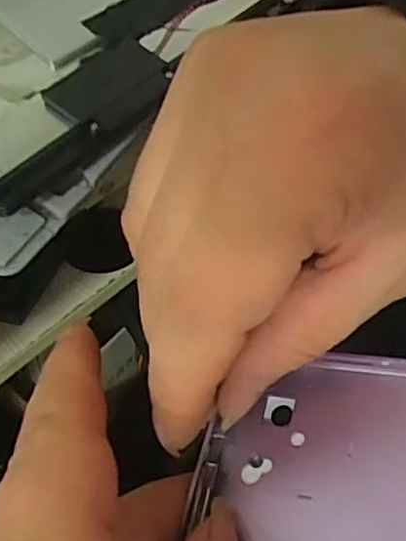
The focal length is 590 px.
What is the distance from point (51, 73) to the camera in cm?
21.4

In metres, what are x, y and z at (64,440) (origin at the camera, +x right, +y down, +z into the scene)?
(-0.028, 0.035, 0.123)

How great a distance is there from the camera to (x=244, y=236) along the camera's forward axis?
0.11 m

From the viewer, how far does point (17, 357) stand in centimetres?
39.7

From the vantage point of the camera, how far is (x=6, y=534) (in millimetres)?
108

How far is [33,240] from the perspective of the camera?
0.644ft

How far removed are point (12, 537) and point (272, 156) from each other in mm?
83

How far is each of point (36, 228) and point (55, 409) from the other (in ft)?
0.27

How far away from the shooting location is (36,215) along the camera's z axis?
0.20 metres

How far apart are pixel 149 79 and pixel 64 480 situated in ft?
0.46

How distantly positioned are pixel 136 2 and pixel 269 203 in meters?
0.15

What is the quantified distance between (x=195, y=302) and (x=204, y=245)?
12mm

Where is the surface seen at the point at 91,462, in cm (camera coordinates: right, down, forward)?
(-2.2, 3.9, 12.3)

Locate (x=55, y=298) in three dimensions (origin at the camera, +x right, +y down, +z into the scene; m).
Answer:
(-0.100, 0.019, 0.420)

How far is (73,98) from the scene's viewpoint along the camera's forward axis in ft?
0.67

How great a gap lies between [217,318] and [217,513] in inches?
2.41

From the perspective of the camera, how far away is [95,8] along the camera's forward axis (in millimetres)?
226

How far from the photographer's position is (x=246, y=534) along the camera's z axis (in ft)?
0.51
